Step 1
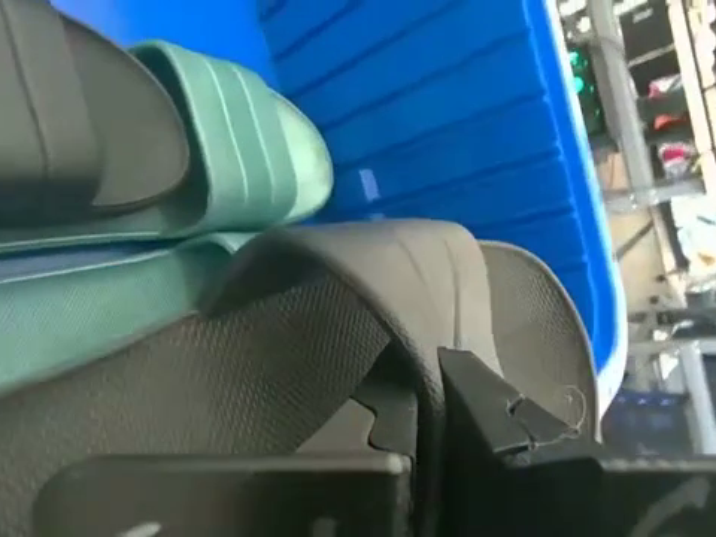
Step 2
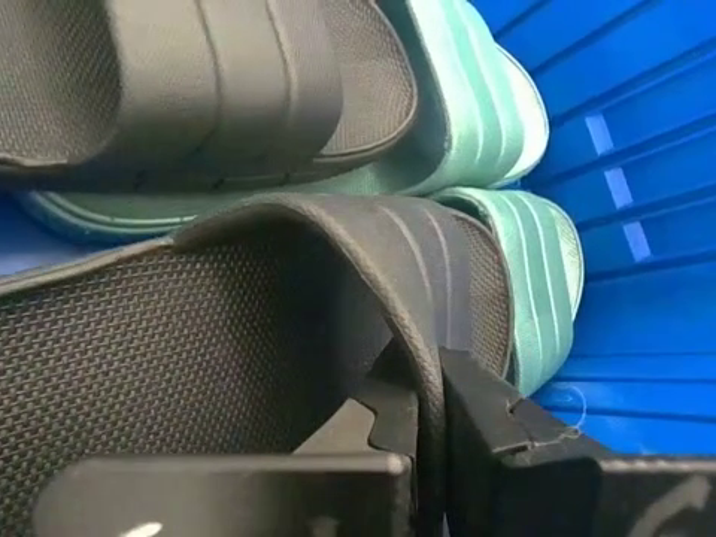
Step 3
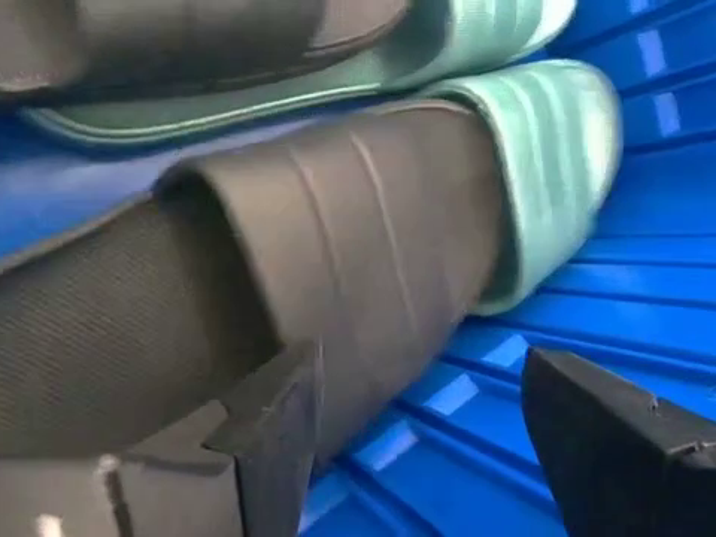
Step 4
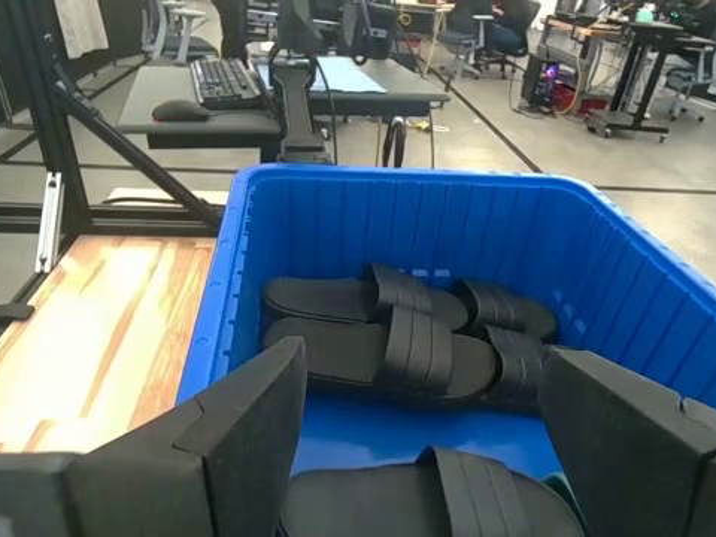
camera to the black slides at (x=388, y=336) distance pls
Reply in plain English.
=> I'd estimate 21.2 inches.
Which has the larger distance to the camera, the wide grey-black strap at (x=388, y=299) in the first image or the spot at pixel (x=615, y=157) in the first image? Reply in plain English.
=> The spot at pixel (x=615, y=157) in the first image is the farther one.
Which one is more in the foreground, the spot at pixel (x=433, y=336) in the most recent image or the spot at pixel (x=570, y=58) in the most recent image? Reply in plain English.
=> That would be the spot at pixel (x=433, y=336) in the most recent image.
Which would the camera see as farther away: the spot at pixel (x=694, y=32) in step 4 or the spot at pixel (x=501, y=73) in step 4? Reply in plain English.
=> The farther one is the spot at pixel (x=501, y=73) in step 4.
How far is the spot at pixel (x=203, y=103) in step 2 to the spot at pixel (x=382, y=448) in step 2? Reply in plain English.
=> That's roughly 3.8 inches.
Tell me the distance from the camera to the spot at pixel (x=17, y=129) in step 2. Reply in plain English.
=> Approximately 4.6 inches.
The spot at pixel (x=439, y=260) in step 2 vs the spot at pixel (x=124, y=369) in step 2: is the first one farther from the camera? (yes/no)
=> yes
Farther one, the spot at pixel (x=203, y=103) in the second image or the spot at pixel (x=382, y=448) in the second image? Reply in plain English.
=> The spot at pixel (x=203, y=103) in the second image is the farther one.
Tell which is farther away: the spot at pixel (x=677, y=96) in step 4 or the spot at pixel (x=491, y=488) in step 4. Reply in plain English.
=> The spot at pixel (x=677, y=96) in step 4 is deeper.
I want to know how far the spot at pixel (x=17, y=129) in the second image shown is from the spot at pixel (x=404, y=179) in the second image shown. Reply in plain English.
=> Around 5.2 inches, point to point.
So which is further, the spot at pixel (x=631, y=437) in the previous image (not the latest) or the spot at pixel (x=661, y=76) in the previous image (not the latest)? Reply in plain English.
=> The spot at pixel (x=661, y=76) in the previous image (not the latest), by depth.
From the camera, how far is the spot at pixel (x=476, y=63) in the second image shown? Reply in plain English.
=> It's 8.4 inches away.
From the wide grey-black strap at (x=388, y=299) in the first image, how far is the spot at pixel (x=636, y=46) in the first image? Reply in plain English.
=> Around 120.7 inches.
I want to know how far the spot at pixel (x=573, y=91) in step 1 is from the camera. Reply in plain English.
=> Somewhere near 9.9 inches.
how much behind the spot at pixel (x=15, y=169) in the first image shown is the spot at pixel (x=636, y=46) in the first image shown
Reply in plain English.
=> Close to 91.9 inches.
